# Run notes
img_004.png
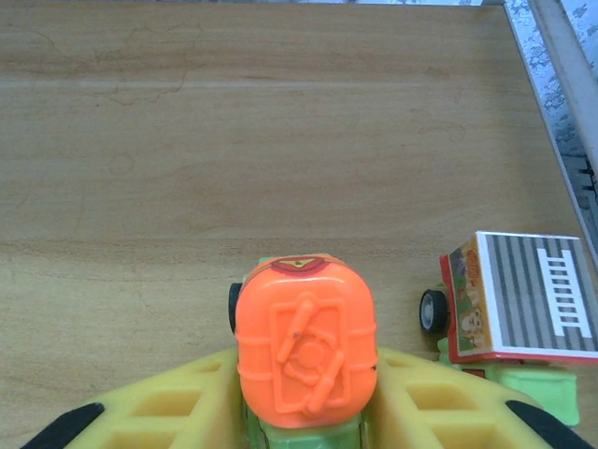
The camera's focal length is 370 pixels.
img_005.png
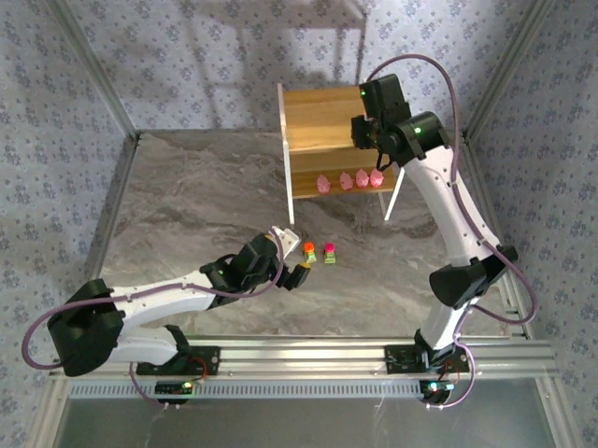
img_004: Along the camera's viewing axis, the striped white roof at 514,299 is 0.082 m out.
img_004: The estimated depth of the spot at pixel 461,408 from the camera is 0.068 m.
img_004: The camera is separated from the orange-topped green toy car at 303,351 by 0.062 m.
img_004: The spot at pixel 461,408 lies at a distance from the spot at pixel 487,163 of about 0.101 m.
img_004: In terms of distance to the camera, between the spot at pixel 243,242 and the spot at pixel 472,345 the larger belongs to the spot at pixel 243,242.
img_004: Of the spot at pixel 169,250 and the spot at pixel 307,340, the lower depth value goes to the spot at pixel 307,340.
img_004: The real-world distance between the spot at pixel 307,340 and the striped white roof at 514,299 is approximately 0.052 m.
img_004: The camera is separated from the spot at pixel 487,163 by 0.140 m.
